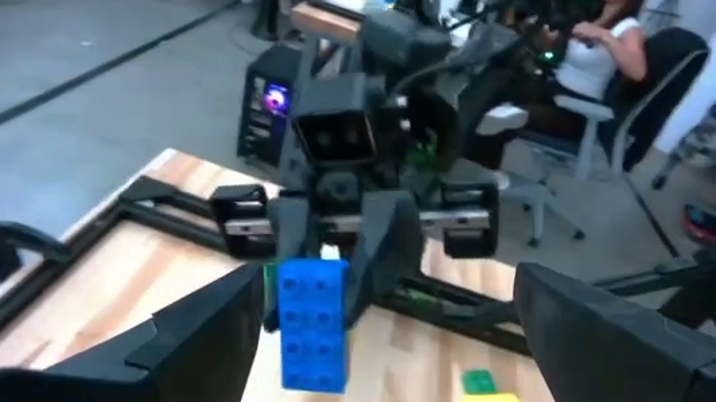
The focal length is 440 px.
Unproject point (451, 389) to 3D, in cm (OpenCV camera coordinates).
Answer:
(11.5, 23.2, 53.2)

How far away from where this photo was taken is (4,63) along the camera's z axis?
2.325 metres

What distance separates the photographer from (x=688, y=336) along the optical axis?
0.228ft

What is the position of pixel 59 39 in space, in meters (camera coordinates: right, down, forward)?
(-1.879, -1.017, 2.695)

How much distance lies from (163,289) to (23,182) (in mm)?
1619

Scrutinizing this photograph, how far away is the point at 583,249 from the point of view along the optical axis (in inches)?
95.25

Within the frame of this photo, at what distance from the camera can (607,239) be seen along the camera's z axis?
2.569 meters

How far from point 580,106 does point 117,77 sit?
8.189 ft

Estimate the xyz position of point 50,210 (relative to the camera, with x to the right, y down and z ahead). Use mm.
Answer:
(-1182, 36, 1631)

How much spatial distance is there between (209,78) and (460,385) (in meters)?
2.742

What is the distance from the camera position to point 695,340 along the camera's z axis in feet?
0.223

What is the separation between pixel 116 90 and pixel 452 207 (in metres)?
2.653

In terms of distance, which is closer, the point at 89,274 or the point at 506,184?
the point at 89,274

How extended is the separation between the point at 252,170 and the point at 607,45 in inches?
65.88

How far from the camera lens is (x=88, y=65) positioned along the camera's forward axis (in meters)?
2.553

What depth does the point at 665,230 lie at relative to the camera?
110.61 inches

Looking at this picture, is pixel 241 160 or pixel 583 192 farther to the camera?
pixel 583 192

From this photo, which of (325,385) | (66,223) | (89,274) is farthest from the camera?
(66,223)

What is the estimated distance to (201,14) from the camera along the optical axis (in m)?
3.714

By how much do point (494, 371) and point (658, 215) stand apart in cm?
299.4

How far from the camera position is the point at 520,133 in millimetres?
2206

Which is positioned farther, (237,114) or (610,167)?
(237,114)

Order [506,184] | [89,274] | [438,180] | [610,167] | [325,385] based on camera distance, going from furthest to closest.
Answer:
[506,184] → [610,167] → [89,274] → [438,180] → [325,385]
